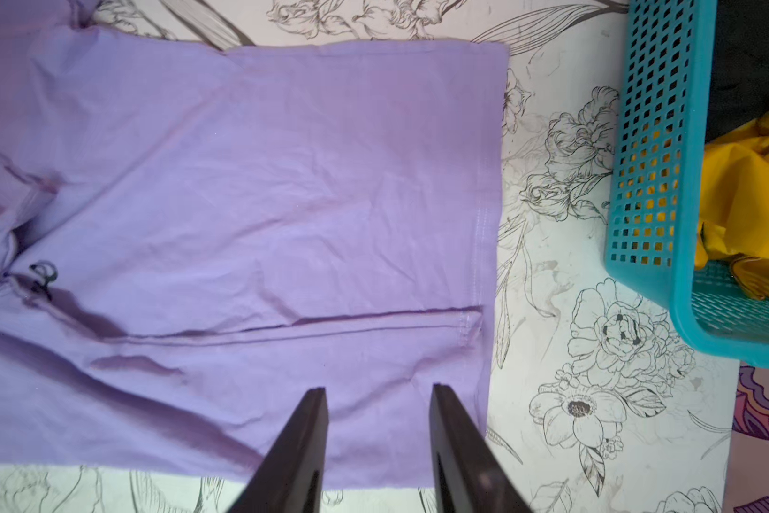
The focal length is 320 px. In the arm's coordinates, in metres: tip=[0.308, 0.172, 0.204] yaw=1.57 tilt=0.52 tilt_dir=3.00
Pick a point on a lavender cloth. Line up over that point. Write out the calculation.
Lavender cloth: pixel (263, 232)
Spot straight below the gripper: (363, 297)
Error right in the image ≈ -0.090 m
Error up in the image ≈ 0.055 m
Image right, in the arm's axes = (cos(yaw), sin(yaw)) = (cos(1.57), sin(1.57)) = (0.001, 1.000)
Image up, in the arm's axes = (-sin(yaw), cos(yaw)) = (-1.000, 0.001)
Move = error right * image right + error up * image up = -0.090 * (0.001, 1.000) + 0.055 * (-1.000, 0.001) = (-0.055, -0.090) m
Goal = tip + move = (0.308, 0.172) + (-0.055, -0.090) = (0.253, 0.082) m
Distance to move = sqrt((-0.055)^2 + (-0.090)^2) = 0.105 m
Lined up to begin with (within 0.02 m)? 0.105 >= 0.02, so no
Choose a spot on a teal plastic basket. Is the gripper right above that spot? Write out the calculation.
Teal plastic basket: pixel (657, 251)
Spot straight below the gripper: (363, 297)
Error right in the image ≈ 0.221 m
Error up in the image ≈ 0.043 m
Image right, in the arm's axes = (cos(yaw), sin(yaw)) = (cos(1.57), sin(1.57)) = (0.001, 1.000)
Image up, in the arm's axes = (-sin(yaw), cos(yaw)) = (-1.000, 0.001)
Move = error right * image right + error up * image up = 0.221 * (0.001, 1.000) + 0.043 * (-1.000, 0.001) = (-0.043, 0.221) m
Goal = tip + move = (0.308, 0.172) + (-0.043, 0.221) = (0.265, 0.393) m
Distance to move = sqrt((-0.043)^2 + 0.221^2) = 0.225 m
Lined up (within 0.02 m)? 0.225 >= 0.02, so no
